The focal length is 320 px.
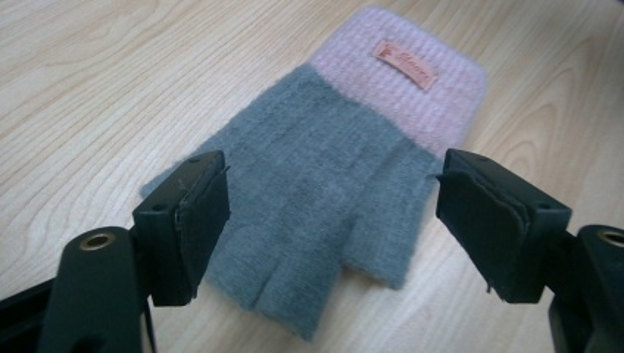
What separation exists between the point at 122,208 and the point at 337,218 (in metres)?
0.10

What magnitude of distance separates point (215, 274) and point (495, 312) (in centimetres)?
13.1

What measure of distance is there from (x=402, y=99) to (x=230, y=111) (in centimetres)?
9.1

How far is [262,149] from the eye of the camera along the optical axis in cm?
16.0

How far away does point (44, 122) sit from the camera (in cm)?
16.1

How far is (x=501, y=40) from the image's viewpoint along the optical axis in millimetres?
224

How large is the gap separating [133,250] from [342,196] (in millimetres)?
100

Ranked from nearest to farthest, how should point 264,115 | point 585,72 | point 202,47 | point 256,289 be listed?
point 256,289
point 264,115
point 202,47
point 585,72

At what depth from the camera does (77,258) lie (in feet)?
0.21

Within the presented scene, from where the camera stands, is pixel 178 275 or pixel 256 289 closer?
pixel 178 275

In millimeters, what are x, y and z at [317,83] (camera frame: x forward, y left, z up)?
(161, -2, 47)

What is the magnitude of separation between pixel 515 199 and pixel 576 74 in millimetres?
214

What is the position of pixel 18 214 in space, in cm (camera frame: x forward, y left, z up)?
(14.3, 13.2, -1.7)

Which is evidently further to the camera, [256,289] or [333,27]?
[333,27]

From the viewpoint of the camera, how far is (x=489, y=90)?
205mm

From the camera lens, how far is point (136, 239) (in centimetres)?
7.1

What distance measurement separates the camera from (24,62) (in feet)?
0.57

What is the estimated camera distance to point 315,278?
0.454ft

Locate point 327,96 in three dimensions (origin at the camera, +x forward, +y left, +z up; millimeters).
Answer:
(157, -7, 40)

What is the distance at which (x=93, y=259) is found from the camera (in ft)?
0.20

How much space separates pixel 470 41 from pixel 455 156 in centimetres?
16.5

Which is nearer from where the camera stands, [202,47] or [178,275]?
[178,275]

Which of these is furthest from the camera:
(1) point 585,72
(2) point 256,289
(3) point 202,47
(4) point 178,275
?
(1) point 585,72
